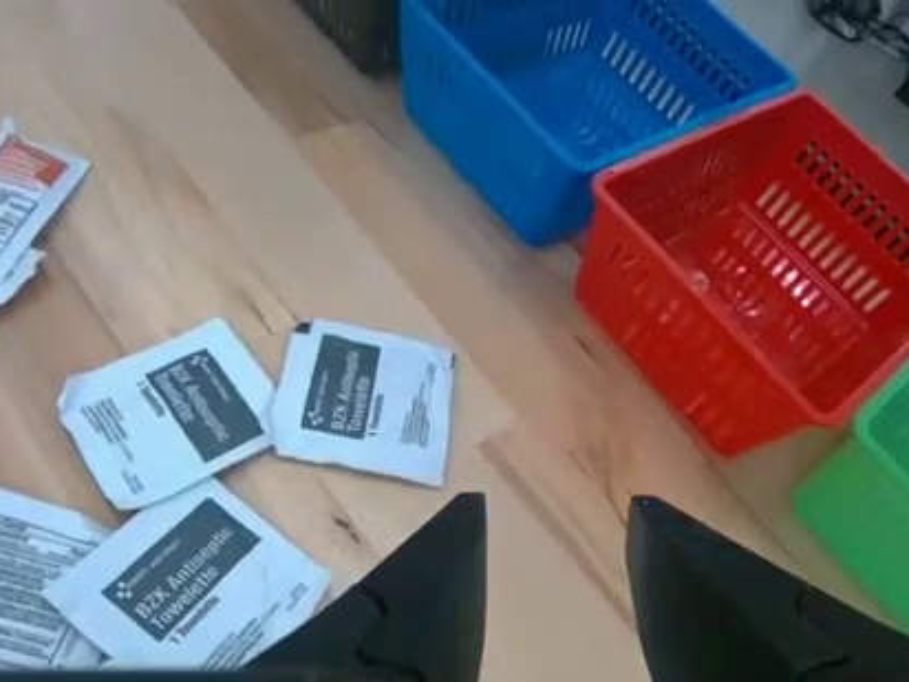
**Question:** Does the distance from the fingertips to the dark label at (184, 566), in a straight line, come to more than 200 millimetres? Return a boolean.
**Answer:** False

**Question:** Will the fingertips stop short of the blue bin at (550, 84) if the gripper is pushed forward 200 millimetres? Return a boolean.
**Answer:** True

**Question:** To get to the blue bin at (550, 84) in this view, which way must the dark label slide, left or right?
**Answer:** Right

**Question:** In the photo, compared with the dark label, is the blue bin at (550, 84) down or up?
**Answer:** Up

